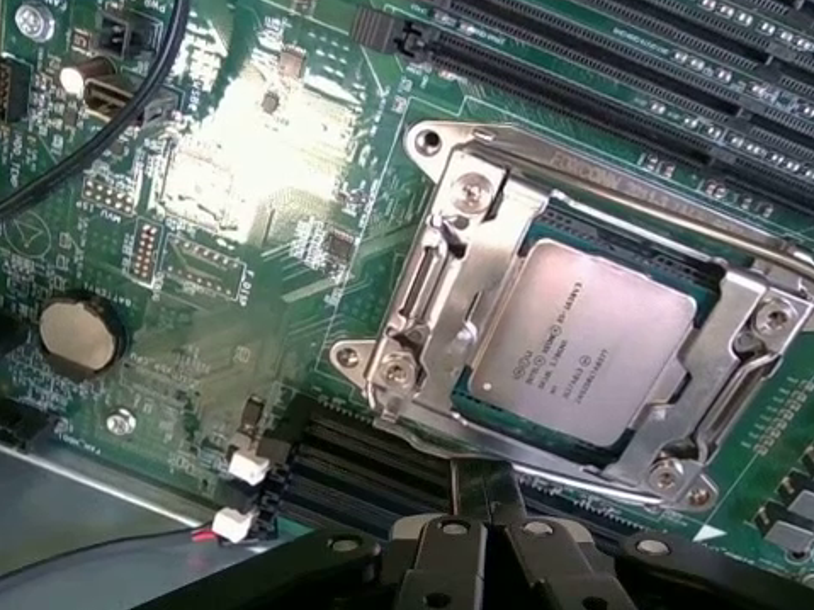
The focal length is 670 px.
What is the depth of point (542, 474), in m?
0.166
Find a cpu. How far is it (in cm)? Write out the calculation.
Pixel: (580, 350)
Edges: (498, 309), (654, 381)
Size in pixels = sqrt((654 - 498)**2 + (381 - 309)**2) = 172 px
Real size ~ 3.8 cm
Distance from the camera = focal length * real size / size in pixels = 670 * 3.8 / 172 = 14.8 cm
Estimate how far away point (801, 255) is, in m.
0.134
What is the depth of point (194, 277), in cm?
16.1
